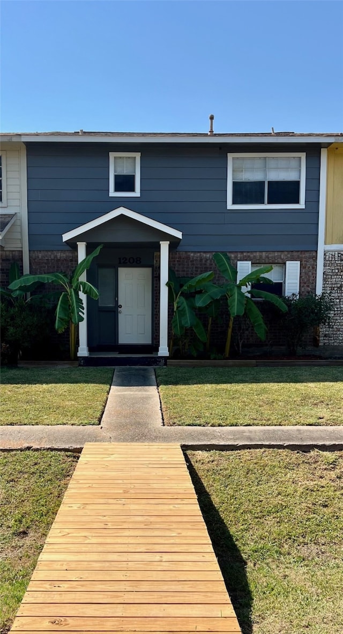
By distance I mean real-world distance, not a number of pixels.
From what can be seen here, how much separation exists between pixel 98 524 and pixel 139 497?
537mm

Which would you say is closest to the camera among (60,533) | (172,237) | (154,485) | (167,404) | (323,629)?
(323,629)

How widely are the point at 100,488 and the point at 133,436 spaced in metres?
1.53

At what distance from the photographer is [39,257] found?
11.8 m

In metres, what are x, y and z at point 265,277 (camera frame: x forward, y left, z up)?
(11.93, -2.65, 1.13)

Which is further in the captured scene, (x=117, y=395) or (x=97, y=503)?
(x=117, y=395)

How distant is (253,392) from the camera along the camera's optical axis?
25.3 feet

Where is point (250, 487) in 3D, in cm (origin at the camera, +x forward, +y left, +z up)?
(453, -84, -182)

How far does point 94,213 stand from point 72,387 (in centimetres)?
562

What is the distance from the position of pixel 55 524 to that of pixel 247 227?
9.86m

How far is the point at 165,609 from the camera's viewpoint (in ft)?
8.56

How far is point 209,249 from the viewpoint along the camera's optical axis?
467 inches

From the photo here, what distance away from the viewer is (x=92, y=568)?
118 inches

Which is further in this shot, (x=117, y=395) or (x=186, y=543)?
(x=117, y=395)

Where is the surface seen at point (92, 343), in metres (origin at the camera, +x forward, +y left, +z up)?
(12.24, 2.29, -0.77)

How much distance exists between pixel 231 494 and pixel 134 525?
4.24ft

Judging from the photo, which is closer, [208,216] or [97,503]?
[97,503]

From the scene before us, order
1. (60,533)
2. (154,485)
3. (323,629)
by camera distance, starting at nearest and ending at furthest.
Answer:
(323,629)
(60,533)
(154,485)

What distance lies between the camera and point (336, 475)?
15.6ft

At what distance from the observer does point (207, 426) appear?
234 inches

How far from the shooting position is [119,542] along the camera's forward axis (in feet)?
10.9

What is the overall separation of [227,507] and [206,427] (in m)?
1.70

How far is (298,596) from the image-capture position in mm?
3119
